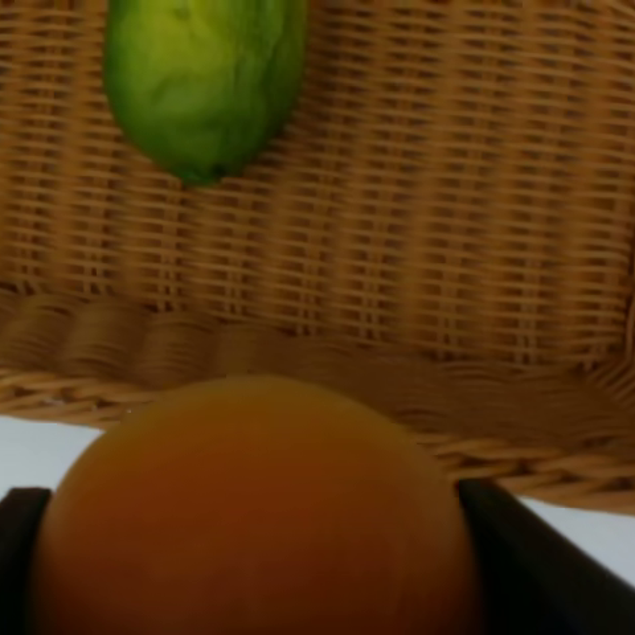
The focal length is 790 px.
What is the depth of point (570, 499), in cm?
21.7
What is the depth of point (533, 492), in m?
0.218
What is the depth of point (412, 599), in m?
0.089
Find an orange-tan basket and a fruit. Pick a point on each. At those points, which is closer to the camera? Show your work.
Orange-tan basket: at (430, 254), depth ≈ 27.5 cm
Fruit: at (262, 506), depth ≈ 9.0 cm
Compare the depths: 9.0 < 27.5
Closer: fruit
